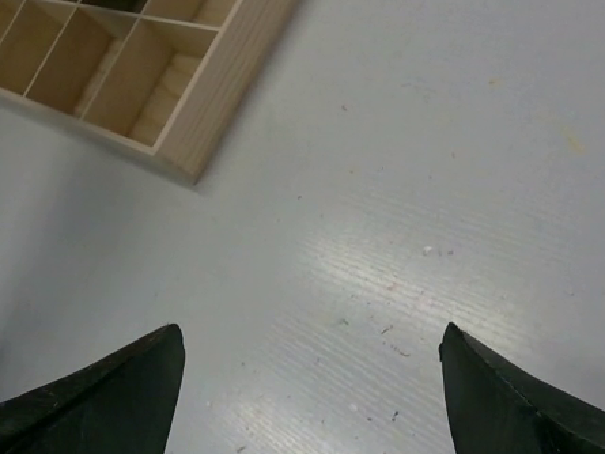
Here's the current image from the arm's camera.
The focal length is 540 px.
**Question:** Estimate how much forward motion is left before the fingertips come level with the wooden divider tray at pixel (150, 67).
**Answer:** 37.9cm forward.

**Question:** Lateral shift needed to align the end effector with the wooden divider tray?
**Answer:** 16.3cm left, approximately.

